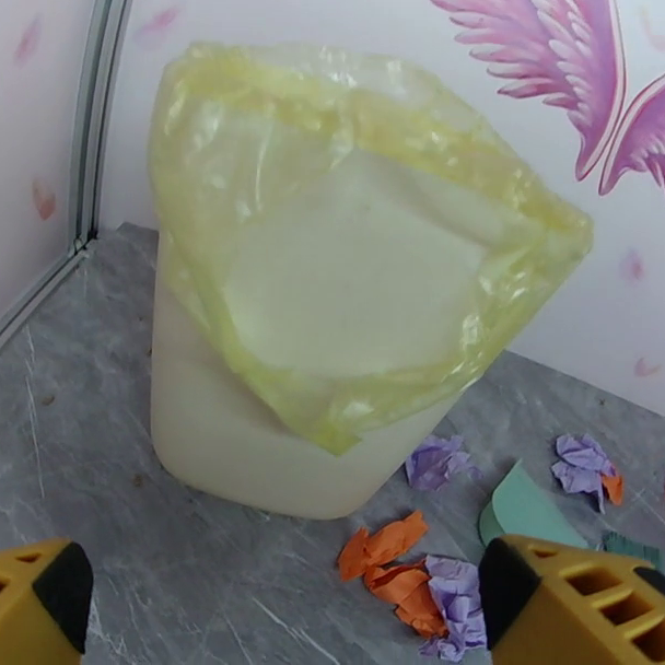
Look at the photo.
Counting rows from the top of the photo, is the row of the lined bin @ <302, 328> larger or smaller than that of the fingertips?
Smaller.
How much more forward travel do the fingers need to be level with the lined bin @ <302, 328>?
11.8cm.
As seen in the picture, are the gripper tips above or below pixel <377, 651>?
Above.
